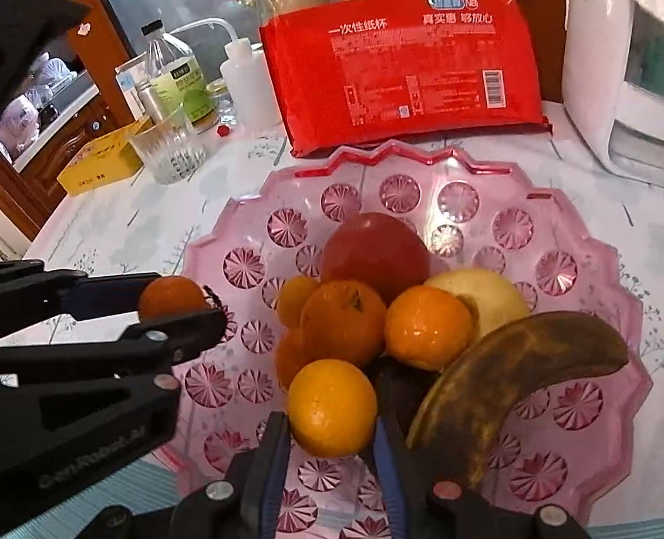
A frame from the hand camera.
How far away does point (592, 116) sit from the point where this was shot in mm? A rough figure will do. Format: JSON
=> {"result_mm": 282}
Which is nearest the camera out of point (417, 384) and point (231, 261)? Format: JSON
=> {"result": "point (417, 384)"}
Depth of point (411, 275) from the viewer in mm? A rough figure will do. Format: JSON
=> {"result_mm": 197}
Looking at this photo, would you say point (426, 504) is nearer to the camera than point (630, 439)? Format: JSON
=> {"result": true}
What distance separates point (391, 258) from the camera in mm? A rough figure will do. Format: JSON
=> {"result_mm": 195}
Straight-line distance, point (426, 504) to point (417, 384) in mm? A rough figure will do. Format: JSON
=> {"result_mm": 86}
